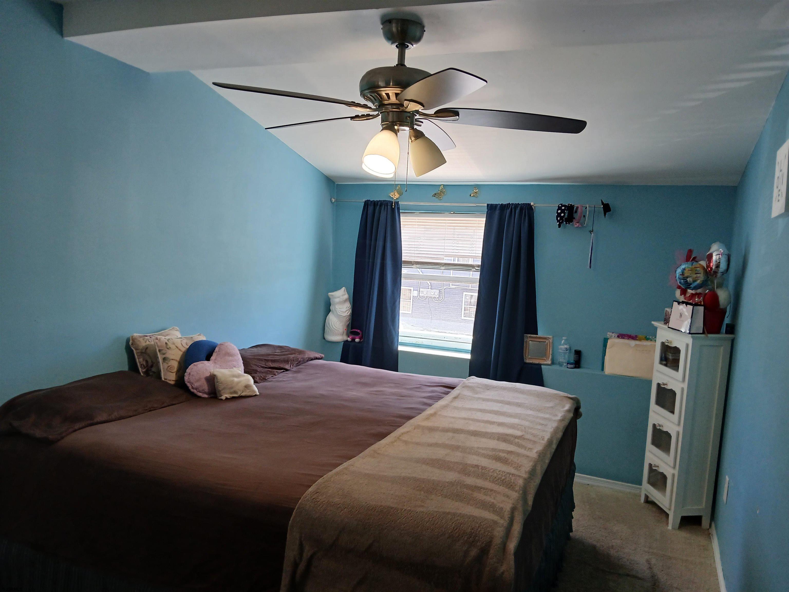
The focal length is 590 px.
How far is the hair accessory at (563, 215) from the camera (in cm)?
391.0
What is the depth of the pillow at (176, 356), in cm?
303.7
